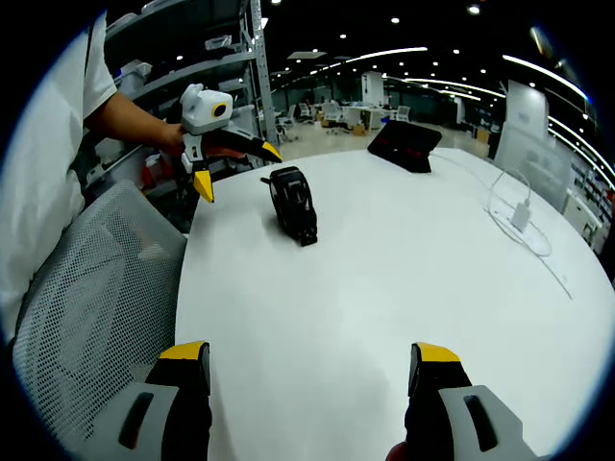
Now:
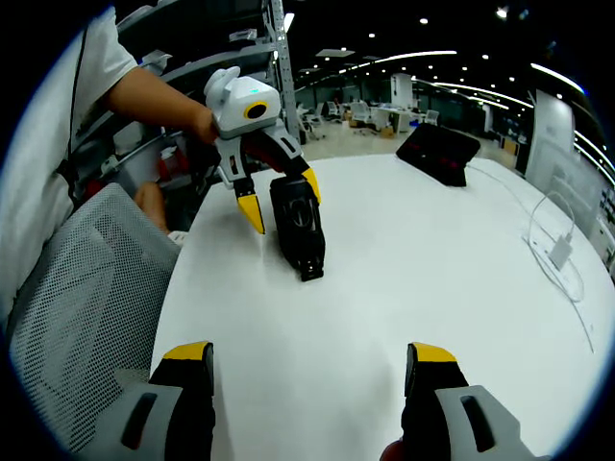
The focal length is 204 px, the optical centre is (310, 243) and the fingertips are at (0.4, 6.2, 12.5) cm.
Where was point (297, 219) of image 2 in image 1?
[296, 197]
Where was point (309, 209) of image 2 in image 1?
[304, 190]
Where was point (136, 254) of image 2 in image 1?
[148, 245]
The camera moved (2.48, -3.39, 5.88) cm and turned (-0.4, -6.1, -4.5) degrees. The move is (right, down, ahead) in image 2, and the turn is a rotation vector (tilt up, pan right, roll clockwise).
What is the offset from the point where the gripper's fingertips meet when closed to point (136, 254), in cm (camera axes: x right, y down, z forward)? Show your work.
Same point in image 1: (148, 245)
Lens distortion: too large to triangulate
Depth by eye ≈ 21.2 cm
Right of the camera ≈ -24.7 cm
Down from the camera ≈ 1.4 cm
Offset = (right, down, depth) - fingertips = (-24.7, 1.4, 21.2) - (0.4, 6.2, 12.5) = (-25.1, -4.8, 8.7) cm
Would the fingertips close on that exact spot? no
